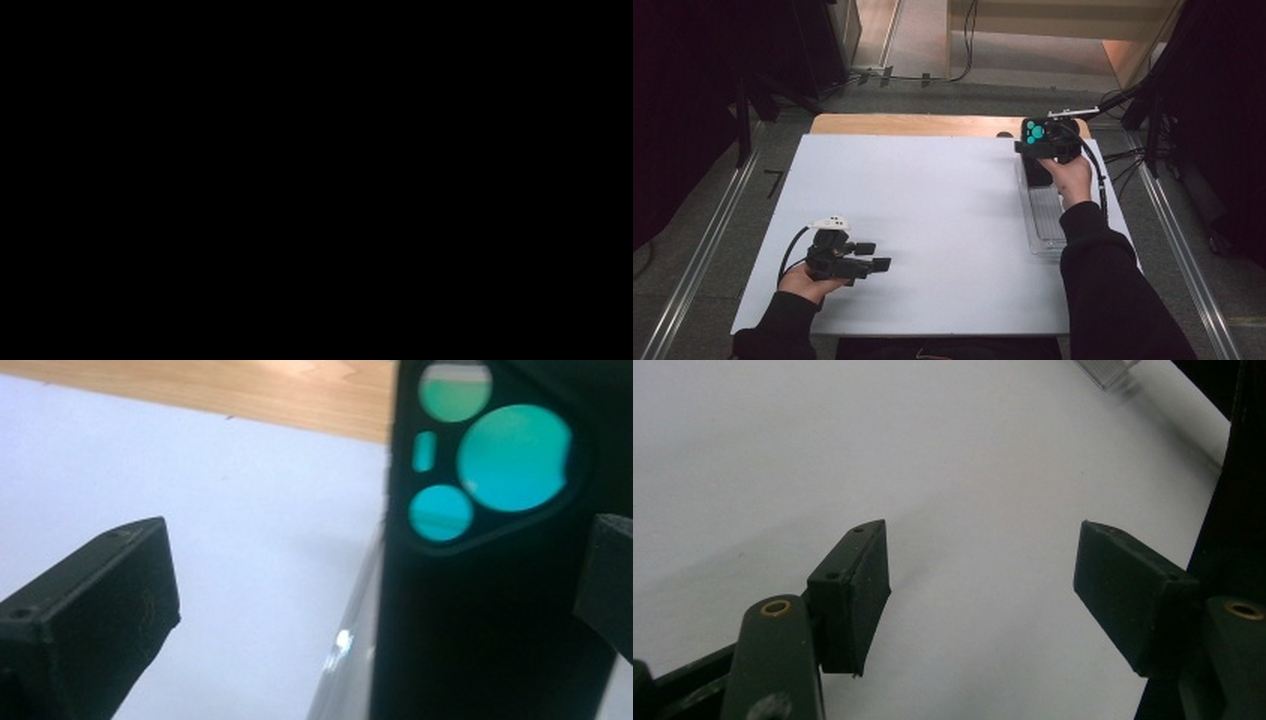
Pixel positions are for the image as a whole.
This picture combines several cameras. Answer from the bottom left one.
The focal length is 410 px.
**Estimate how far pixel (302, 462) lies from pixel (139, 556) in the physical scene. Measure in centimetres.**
20.1

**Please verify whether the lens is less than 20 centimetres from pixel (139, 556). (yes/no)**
yes

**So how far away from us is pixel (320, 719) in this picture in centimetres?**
19.2

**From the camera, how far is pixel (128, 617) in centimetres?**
7.4

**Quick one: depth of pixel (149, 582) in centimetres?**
8.0

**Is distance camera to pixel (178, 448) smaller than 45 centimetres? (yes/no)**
yes

